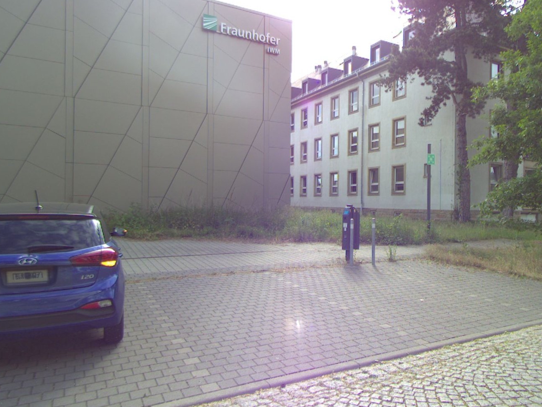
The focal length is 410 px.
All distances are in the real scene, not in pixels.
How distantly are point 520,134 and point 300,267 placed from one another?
6651 mm

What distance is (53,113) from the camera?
1630cm

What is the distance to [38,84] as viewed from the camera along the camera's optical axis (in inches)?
634

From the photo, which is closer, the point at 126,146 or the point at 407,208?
the point at 126,146

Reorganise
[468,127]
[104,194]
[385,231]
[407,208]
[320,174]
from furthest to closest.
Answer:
[320,174] > [407,208] > [468,127] > [104,194] > [385,231]

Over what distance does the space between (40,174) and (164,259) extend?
917 cm

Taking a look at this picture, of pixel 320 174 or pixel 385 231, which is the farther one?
pixel 320 174

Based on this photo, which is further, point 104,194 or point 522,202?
point 104,194

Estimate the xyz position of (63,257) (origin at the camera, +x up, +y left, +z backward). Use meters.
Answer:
(-0.51, 2.01, -4.21)

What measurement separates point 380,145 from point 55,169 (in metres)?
23.1

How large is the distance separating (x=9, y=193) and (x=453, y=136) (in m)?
23.6

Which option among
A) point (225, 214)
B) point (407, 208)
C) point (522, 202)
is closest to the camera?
point (522, 202)

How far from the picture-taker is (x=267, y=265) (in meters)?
9.14

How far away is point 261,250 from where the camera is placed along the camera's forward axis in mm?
11226

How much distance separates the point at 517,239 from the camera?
1288cm

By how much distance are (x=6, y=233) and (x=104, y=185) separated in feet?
43.5

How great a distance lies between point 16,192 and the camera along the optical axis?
15901 mm

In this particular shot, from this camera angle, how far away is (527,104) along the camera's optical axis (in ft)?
33.0

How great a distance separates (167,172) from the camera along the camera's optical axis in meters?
18.1

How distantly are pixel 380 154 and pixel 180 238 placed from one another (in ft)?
73.2

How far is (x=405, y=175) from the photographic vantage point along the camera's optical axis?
95.9 feet

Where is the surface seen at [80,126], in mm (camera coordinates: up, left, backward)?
(2853, 7358, -16724)

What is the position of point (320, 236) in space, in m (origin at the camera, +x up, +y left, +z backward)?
(-1.11, -1.76, -14.38)
